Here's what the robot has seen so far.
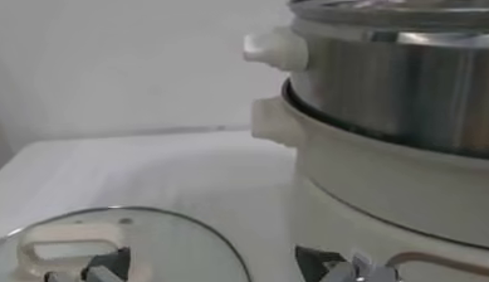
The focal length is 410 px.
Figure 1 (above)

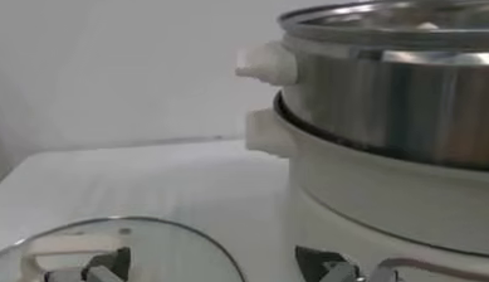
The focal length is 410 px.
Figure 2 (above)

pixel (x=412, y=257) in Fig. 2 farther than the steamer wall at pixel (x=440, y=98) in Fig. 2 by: 0.042 metres
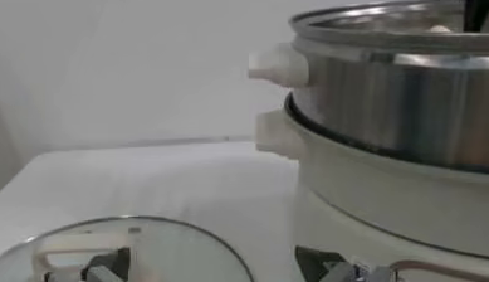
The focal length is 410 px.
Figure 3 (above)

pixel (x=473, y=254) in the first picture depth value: 0.250 metres
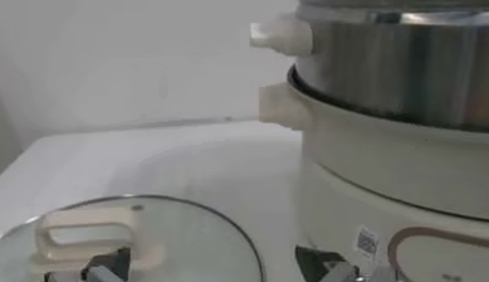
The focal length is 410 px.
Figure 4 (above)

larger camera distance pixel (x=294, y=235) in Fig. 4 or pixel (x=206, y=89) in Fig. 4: Pixel (x=206, y=89) in Fig. 4
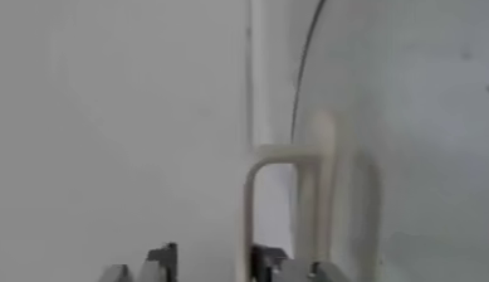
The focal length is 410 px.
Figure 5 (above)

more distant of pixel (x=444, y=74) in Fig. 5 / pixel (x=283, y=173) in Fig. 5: Pixel (x=283, y=173) in Fig. 5
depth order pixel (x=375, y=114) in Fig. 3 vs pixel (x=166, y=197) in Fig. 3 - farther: Pixel (x=166, y=197) in Fig. 3
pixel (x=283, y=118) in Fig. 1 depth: 0.329 metres
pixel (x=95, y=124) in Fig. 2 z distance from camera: 0.678 metres
